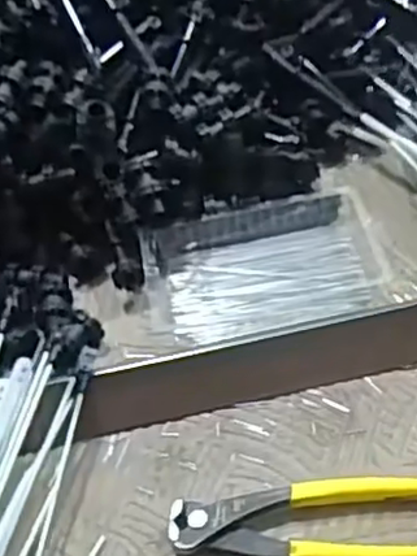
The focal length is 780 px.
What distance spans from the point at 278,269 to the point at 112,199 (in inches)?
4.79

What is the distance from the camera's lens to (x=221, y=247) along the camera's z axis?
0.550 metres

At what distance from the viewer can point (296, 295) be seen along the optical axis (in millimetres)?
516

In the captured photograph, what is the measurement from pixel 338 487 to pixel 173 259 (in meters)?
0.219

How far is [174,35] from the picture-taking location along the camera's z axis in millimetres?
624

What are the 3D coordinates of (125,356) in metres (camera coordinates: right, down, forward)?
(-0.052, 0.051, 0.501)

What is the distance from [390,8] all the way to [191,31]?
16.4 cm

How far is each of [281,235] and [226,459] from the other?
0.180 meters

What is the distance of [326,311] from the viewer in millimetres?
499

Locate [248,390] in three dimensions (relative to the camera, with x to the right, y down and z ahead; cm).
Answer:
(2.4, 6.8, 46.2)

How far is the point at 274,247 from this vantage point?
0.550 metres

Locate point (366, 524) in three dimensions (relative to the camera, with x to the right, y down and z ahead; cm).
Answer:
(8.4, 13.1, 39.5)

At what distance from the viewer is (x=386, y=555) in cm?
37.0

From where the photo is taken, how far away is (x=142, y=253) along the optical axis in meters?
0.539

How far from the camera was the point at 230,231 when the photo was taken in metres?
0.544

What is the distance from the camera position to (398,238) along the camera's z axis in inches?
21.66

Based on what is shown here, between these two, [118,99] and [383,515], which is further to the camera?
[118,99]

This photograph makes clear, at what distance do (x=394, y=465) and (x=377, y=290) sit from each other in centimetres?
13.0

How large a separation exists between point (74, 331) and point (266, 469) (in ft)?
0.501
